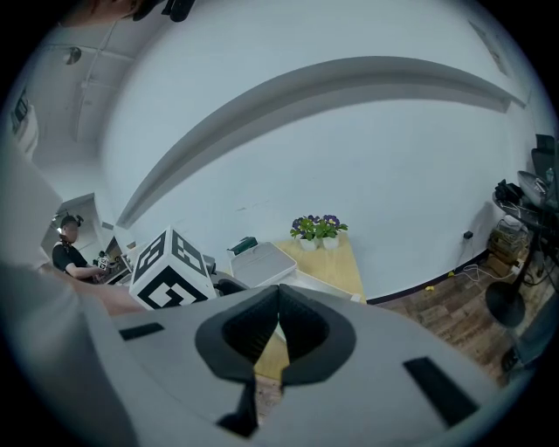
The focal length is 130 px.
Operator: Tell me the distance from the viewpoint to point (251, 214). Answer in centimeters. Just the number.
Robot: 76.2
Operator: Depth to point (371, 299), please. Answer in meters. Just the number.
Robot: 0.765
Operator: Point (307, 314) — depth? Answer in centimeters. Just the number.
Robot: 7.1
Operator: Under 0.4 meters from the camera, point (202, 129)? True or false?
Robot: False.
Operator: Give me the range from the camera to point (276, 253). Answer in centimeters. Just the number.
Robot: 47.9
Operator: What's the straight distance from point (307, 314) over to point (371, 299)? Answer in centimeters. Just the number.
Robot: 108.1
